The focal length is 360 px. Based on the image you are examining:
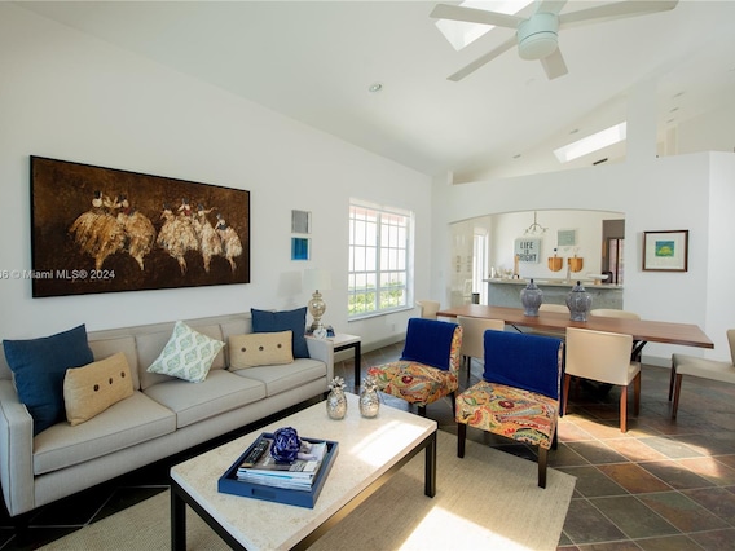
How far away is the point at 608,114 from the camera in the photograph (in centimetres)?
601

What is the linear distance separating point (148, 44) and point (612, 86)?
223 inches

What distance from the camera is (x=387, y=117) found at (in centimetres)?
449

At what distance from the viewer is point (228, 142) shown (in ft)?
11.5

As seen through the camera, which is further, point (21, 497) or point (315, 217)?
point (315, 217)

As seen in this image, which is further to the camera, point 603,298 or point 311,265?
point 603,298

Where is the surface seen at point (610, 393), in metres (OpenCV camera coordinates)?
(2.57, 1.25, 3.84)

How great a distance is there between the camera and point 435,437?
2.12 metres

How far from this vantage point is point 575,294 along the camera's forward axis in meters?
3.68

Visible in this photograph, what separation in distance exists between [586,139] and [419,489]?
23.6 ft

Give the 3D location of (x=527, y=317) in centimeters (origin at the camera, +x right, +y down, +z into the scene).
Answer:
(173, 45, 391)

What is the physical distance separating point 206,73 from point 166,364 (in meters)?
2.51

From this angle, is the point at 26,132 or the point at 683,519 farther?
the point at 26,132

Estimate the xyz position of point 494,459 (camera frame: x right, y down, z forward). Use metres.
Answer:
(0.90, 1.30, 2.55)

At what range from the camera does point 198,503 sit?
144 cm

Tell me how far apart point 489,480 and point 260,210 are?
3176 millimetres

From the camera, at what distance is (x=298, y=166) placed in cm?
421

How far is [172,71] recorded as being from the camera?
3.05 metres

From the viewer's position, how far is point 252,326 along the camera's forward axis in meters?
3.36

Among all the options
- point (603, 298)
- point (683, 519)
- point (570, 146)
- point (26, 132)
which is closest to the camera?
point (683, 519)

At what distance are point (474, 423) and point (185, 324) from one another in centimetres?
237

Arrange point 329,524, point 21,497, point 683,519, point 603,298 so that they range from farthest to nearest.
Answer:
point 603,298, point 683,519, point 21,497, point 329,524

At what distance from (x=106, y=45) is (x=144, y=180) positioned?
98 centimetres
